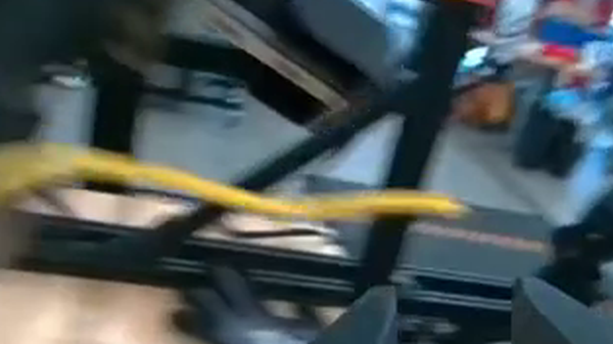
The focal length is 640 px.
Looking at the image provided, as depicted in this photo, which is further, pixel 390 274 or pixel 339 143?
pixel 390 274

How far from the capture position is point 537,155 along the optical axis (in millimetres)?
4394

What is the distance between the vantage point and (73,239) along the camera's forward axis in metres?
0.596

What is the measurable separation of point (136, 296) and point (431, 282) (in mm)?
307

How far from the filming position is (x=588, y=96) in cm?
440.7

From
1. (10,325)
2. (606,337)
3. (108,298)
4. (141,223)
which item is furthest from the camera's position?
(141,223)

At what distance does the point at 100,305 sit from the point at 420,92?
1.065 feet

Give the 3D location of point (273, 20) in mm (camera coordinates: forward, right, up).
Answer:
(181, -8, 42)

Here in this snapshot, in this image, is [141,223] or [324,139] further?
[141,223]

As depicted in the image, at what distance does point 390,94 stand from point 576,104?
430.2 cm

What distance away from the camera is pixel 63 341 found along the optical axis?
493mm

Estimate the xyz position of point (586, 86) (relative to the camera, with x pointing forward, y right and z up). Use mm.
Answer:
(4432, 2047, 626)

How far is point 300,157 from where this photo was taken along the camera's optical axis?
564 mm

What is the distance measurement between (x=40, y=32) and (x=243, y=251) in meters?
0.495

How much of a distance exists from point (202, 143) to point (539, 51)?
273.5 centimetres

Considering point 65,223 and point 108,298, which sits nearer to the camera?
point 108,298

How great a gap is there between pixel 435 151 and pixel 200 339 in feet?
0.859

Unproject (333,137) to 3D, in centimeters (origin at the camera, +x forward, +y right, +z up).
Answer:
(56.0, 2.6, 2.9)

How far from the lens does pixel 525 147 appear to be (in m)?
4.440

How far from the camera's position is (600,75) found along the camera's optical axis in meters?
4.390

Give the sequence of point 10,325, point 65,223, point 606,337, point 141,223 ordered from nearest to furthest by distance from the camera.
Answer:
point 606,337
point 10,325
point 65,223
point 141,223

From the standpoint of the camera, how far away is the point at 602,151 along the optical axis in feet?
14.222

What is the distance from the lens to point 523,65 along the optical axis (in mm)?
4649
